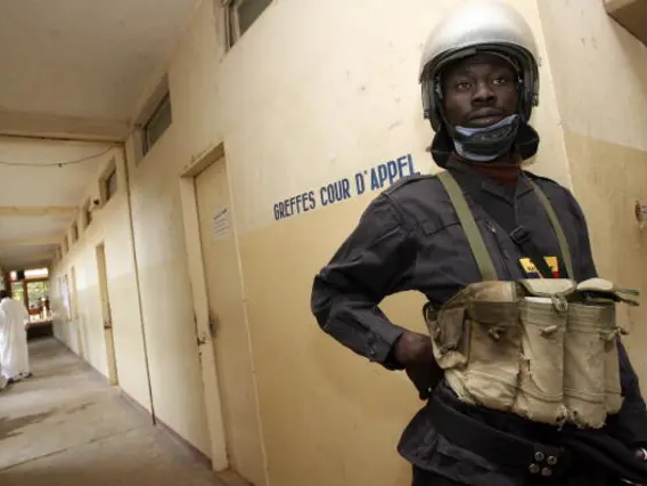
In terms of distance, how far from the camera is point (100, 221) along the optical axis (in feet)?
17.6

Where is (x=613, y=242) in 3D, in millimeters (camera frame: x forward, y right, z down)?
(1238, 807, -2)

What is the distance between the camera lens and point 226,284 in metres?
2.73

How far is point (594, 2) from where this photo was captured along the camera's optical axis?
4.63 ft

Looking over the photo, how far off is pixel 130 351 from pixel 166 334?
1.57m

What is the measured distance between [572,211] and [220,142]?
1.80 metres

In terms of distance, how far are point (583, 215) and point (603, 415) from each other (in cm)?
50

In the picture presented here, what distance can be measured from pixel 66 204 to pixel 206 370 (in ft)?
17.4

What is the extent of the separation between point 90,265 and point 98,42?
4.93 m

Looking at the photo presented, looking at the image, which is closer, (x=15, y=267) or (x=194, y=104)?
(x=194, y=104)

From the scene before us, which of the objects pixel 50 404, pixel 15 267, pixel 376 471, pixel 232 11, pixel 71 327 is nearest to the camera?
pixel 376 471

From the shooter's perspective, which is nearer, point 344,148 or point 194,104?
point 344,148

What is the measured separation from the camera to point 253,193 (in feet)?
6.95

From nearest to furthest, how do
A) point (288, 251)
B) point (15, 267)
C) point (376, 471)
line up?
point (376, 471)
point (288, 251)
point (15, 267)

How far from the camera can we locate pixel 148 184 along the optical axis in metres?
3.51

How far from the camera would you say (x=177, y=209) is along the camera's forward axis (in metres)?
3.00

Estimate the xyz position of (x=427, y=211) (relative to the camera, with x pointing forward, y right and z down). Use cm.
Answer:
(91, 22, -6)

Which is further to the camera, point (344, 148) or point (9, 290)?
point (9, 290)

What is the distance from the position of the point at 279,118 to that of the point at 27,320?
59.1ft

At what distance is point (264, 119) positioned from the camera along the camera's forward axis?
197 centimetres

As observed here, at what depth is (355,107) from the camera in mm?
1506

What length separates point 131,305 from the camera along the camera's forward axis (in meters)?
4.39

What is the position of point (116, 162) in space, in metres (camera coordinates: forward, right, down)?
(4.16, -2.00, -0.78)
